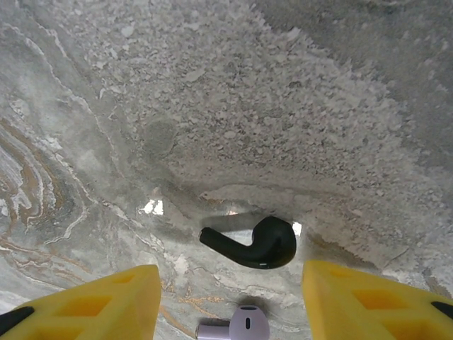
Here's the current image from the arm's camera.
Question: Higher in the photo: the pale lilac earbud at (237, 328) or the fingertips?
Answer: the fingertips

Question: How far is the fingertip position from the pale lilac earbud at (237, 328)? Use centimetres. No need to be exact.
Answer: 3 centimetres

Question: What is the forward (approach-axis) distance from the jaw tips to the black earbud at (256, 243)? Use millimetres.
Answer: 7 millimetres

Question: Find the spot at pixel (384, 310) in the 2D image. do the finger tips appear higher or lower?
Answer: higher

